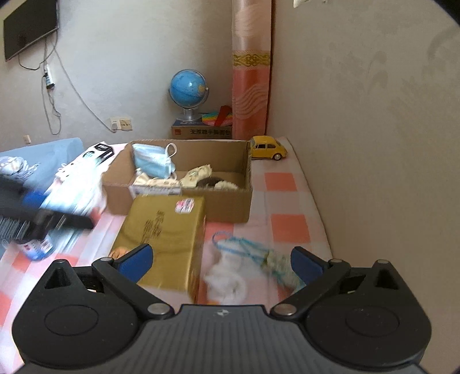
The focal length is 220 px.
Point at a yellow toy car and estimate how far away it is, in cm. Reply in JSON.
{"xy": [264, 147], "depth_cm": 43.3}
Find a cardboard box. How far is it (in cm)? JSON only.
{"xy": [229, 157], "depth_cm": 38.3}
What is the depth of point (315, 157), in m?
0.36
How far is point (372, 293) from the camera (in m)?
0.06
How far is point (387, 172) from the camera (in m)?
0.16
